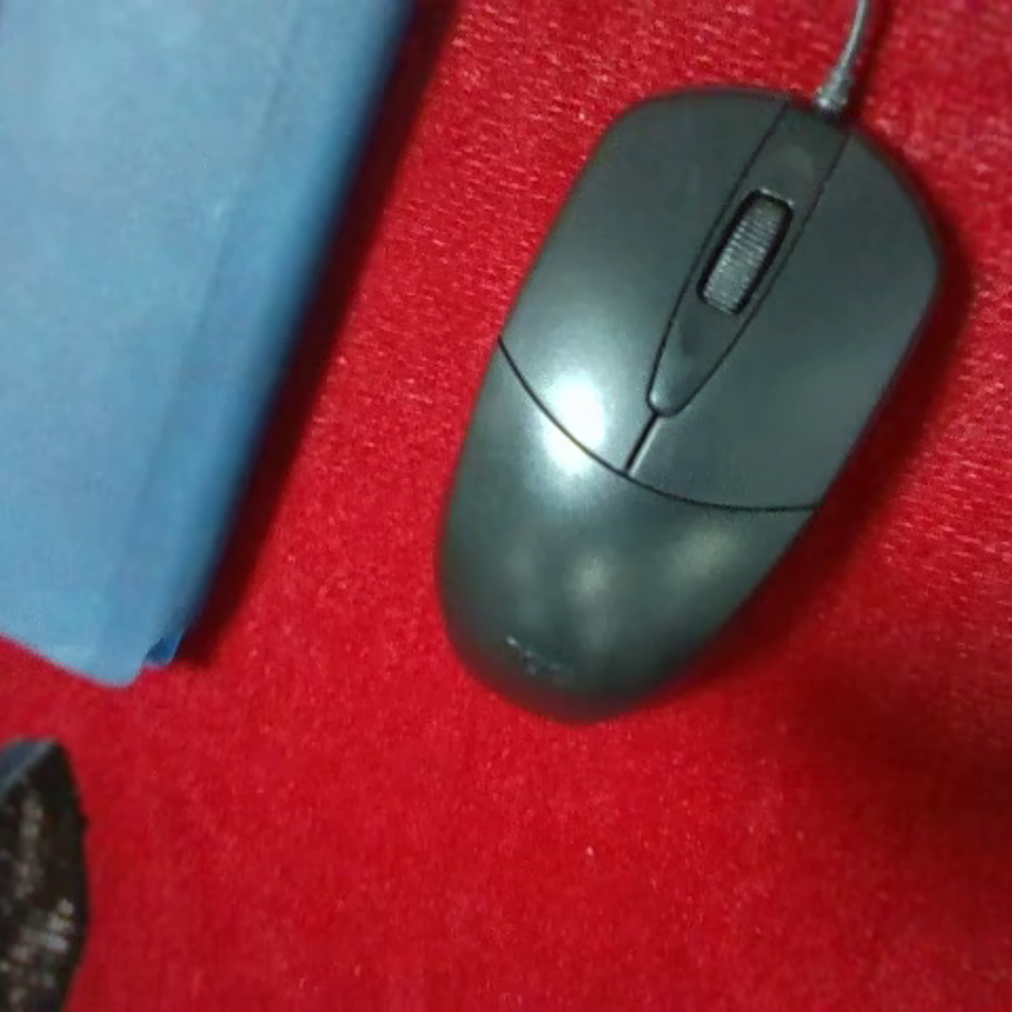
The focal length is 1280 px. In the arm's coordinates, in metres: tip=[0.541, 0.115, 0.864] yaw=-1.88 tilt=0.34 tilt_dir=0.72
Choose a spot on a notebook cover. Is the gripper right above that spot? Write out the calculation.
Notebook cover: pixel (131, 222)
Going straight down, the gripper lands at: (677, 591)
Offset right in the picture ≈ -0.096 m
Offset up in the picture ≈ 0.053 m
Picture right, in the arm's axes = (cos(yaw), sin(yaw)) = (cos(-1.88), sin(-1.88)) = (-0.304, -0.953)
Picture up, in the arm's axes = (-sin(yaw), cos(yaw)) = (0.953, -0.304)
Move = offset right * picture right + offset up * picture up = -0.096 * (-0.304, -0.953) + 0.053 * (0.953, -0.304) = (0.080, 0.075) m
Target = tip + move = (0.541, 0.115) + (0.080, 0.075) = (0.621, 0.190) m
Length of the move = sqrt(0.080^2 + 0.075^2) = 0.110 m
Lined up (within 0.02 m)? 0.110 >= 0.02, so no
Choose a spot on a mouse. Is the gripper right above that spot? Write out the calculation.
Mouse: pixel (722, 306)
Going straight down, the gripper lands at: (677, 591)
Offset right in the picture ≈ 0.005 m
Offset up in the picture ≈ 0.044 m
Picture right, in the arm's axes = (cos(yaw), sin(yaw)) = (cos(-1.88), sin(-1.88)) = (-0.304, -0.953)
Picture up, in the arm's axes = (-sin(yaw), cos(yaw)) = (0.953, -0.304)
Move = offset right * picture right + offset up * picture up = 0.005 * (-0.304, -0.953) + 0.044 * (0.953, -0.304) = (0.040, -0.018) m
Target = tip + move = (0.541, 0.115) + (0.040, -0.018) = (0.581, 0.097) m
Length of the move = sqrt(0.040^2 + (-0.018)^2) = 0.044 m
Lined up (within 0.02 m)? 0.044 >= 0.02, so no
